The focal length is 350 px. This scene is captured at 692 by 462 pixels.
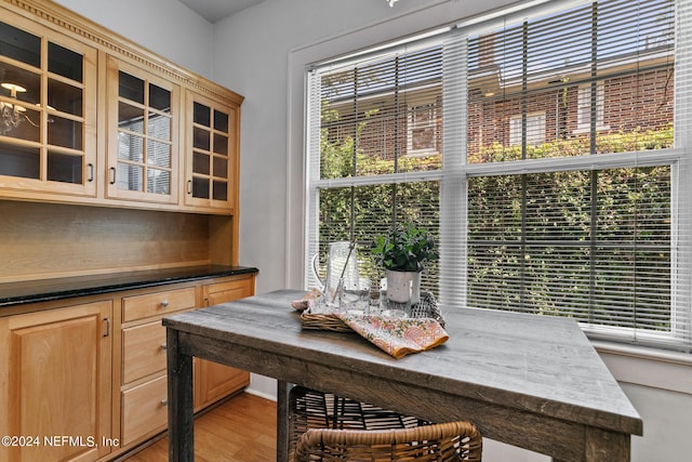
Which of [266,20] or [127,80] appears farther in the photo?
[266,20]

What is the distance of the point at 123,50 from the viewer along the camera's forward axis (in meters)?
1.95

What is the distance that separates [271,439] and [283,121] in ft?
6.88

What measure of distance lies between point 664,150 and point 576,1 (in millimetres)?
806

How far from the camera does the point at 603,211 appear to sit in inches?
62.7

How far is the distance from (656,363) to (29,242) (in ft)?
10.2

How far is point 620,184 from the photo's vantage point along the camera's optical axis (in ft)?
5.13

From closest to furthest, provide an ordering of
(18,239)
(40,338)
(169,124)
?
(40,338) < (18,239) < (169,124)

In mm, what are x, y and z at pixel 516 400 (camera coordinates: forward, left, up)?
(715, -352, -351)

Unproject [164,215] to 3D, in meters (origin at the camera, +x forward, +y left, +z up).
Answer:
(2.60, 1.36, 0.11)

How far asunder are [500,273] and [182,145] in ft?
6.98

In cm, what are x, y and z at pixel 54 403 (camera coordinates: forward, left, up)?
(155, 130, -77)

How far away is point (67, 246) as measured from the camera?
2047 millimetres

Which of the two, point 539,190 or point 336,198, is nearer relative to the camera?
point 539,190

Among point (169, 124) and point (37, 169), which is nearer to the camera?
point (37, 169)

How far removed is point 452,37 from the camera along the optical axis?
1.93m

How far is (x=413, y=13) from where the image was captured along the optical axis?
202 cm

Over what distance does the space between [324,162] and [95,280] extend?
152 cm

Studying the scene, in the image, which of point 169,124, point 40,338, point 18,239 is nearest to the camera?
point 40,338

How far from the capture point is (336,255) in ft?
4.08

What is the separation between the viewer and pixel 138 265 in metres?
2.43

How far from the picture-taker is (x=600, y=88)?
1.60m

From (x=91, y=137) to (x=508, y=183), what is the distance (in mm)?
2197
